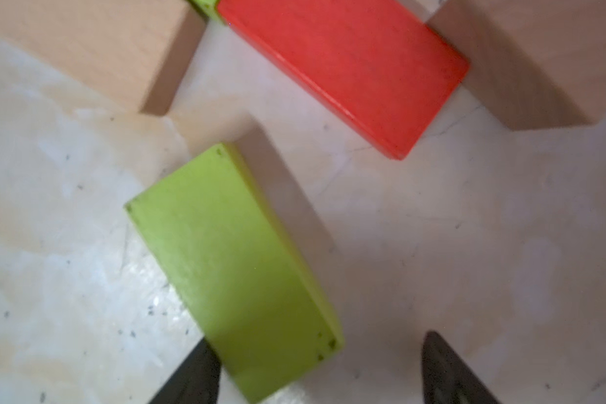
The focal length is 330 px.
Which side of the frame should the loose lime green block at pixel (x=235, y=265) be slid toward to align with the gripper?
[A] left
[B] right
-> [B]
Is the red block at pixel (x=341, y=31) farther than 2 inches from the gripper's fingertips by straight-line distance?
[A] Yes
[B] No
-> [A]
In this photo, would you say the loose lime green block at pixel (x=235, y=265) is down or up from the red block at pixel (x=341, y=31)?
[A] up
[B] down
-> [B]
